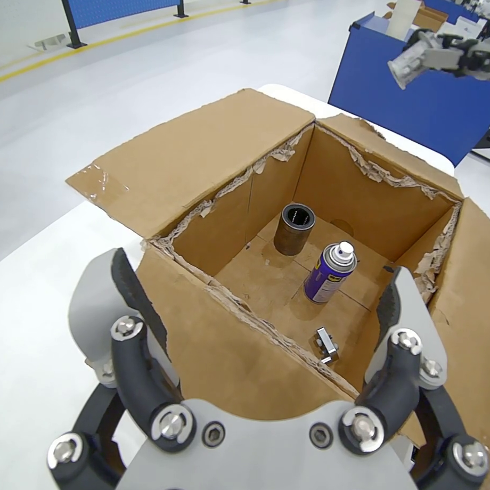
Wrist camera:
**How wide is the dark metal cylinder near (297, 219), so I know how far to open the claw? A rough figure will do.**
About 5 cm across.

